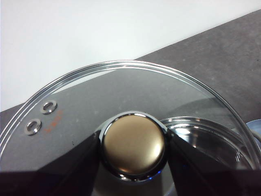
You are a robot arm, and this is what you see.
From this vantage point, how far off is the spot at pixel (207, 112) (centimetres)? Format: JSON

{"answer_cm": 19.6}

What's the camera's distance to the spot at pixel (10, 124) (centimetres)? Format: JSON

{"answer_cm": 19.2}

Tell me the distance from the viewpoint to the spot at pixel (18, 123). [centimetres] Format: JSON

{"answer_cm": 19.4}

Find which of the spot at pixel (193, 53) and the spot at pixel (49, 93) lies farther from the camera. Format: JSON

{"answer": "spot at pixel (193, 53)"}

Depth reading at the spot at pixel (24, 47) (centimetres)? Format: JSON

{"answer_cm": 61.1}

Find the depth of the spot at pixel (91, 35). [centimetres] Format: JSON

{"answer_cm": 68.0}

Distance from the spot at pixel (207, 112) to the spot at pixel (193, 53) (centimetres)? Format: JSON

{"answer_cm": 63.7}

Checking: how far is the spot at pixel (24, 47) from the spot at pixel (49, 93) (centimetres)? Format: JSON

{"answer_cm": 50.5}

